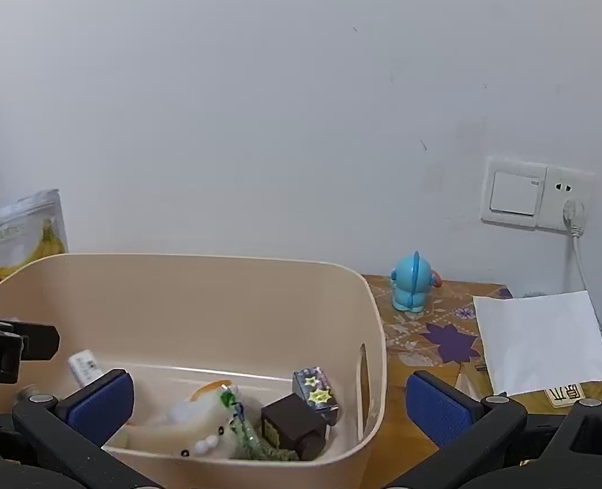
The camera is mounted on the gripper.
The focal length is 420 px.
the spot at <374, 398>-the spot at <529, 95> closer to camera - the spot at <374, 398>
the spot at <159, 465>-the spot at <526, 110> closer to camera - the spot at <159, 465>
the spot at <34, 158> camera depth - 58.1 centimeters
